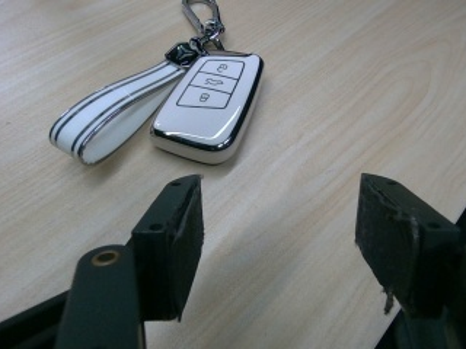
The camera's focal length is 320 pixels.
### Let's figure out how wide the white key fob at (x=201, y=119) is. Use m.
0.039 m.

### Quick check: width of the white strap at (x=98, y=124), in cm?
2.3 cm.

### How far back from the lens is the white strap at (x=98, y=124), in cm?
13.2 cm.

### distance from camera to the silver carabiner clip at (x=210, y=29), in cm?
19.1 cm.

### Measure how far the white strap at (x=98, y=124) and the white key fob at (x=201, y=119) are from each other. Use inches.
1.7 in.

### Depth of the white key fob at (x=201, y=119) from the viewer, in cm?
14.2 cm.

